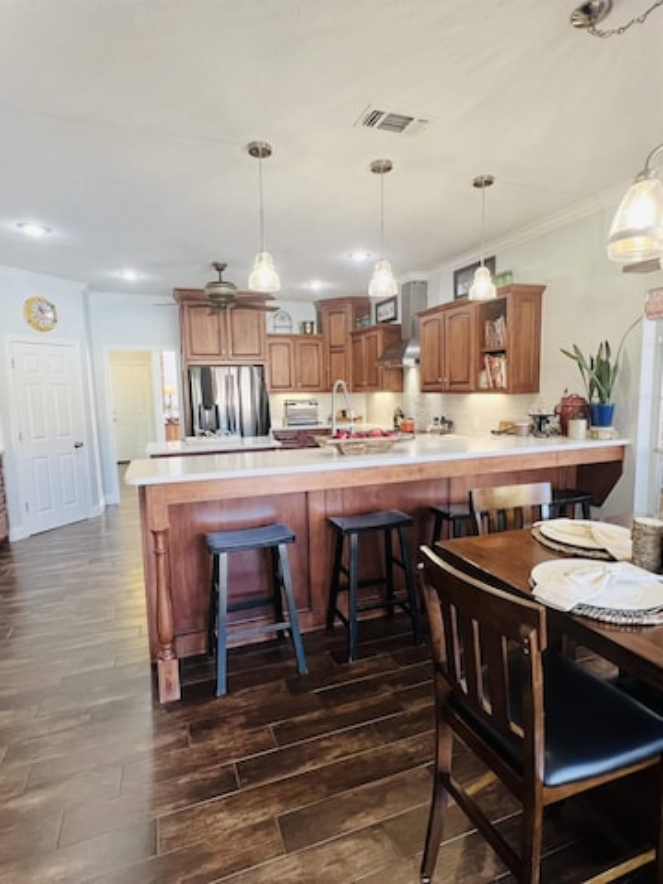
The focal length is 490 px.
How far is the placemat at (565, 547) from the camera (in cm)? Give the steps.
Edge pixels: (529, 529), (612, 561)
True size ≈ 31.5 cm
Size in pixels = √((612 − 529)² + (561 − 529)²) = 89 px
Depth = focal length × true size ÷ size in pixels = 490 × 31.5 ÷ 89 = 173.4 cm
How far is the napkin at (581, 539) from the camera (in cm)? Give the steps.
Edge pixels: (532, 532), (632, 544)
True size ≈ 37.6 cm
Size in pixels = √((632 − 532)² + (544 − 532)²) = 101 px
Depth = focal length × true size ÷ size in pixels = 490 × 37.6 ÷ 101 = 182.4 cm
